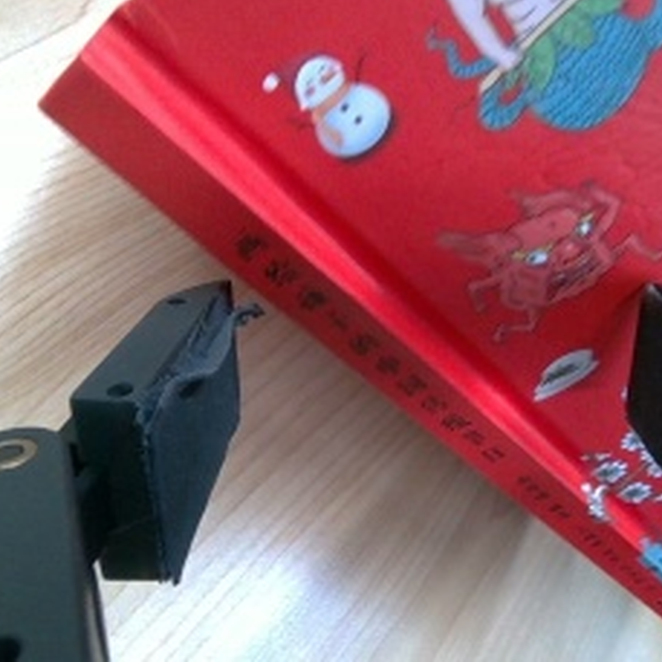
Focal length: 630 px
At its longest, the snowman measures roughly 1.4cm.
